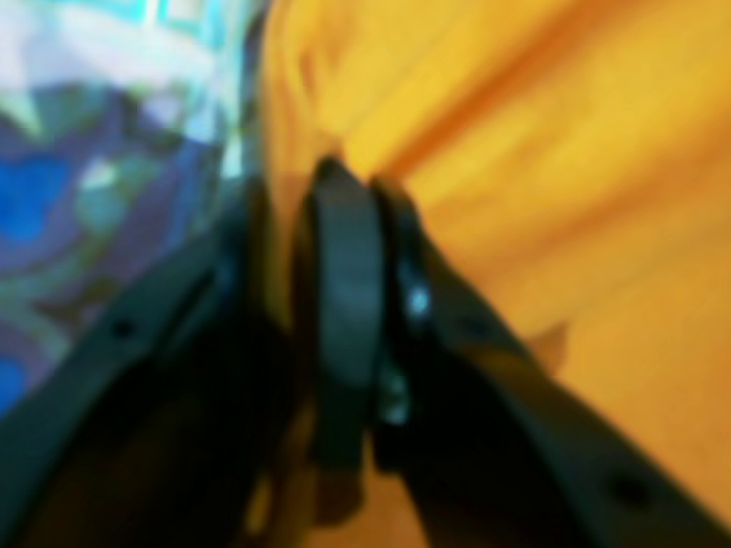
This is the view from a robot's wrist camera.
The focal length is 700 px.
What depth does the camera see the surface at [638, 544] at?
About 2.4 inches
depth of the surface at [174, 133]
About 4.2 inches
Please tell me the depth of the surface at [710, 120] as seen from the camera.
About 5.6 inches
